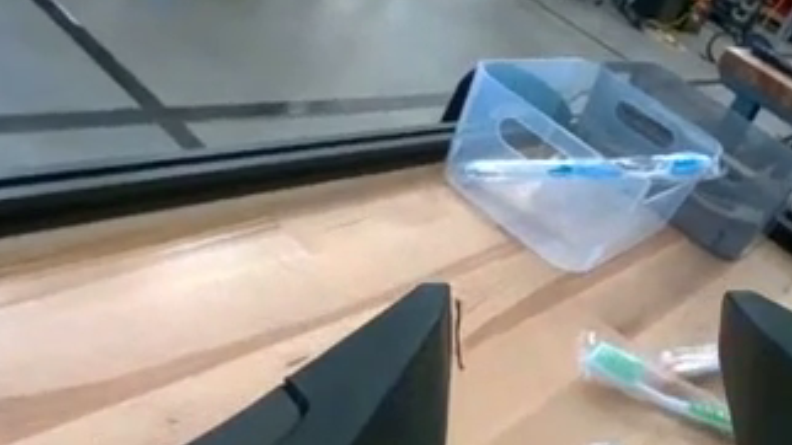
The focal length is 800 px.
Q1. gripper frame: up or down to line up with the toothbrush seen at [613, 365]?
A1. down

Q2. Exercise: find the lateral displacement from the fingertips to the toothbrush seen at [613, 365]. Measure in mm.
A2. right by 44 mm

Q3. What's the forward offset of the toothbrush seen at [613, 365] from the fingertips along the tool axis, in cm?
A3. 28 cm

